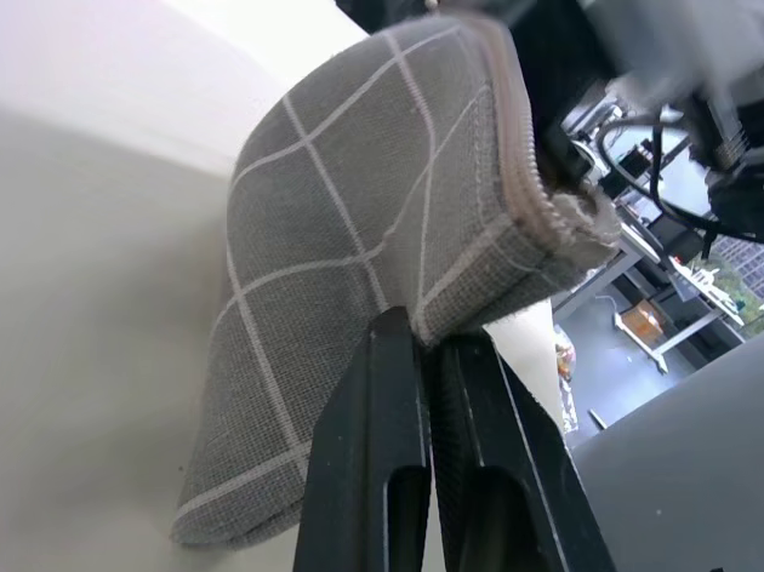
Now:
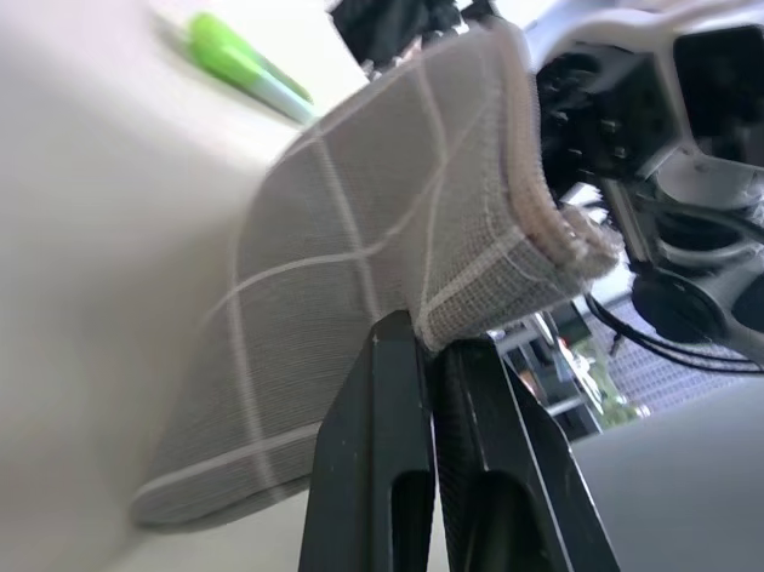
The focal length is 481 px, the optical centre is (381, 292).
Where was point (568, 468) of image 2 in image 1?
on the gripper
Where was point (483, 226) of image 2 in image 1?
moved
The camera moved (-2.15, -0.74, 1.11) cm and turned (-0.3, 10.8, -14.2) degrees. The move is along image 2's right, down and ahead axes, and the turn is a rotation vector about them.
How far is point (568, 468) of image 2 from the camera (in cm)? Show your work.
In image 1: it moves with the camera, so can't triangulate
Depth by eye ≈ 6.1 cm
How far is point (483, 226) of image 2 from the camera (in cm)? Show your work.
In image 1: it moved, so can't triangulate
Depth by eye ≈ 6.9 cm
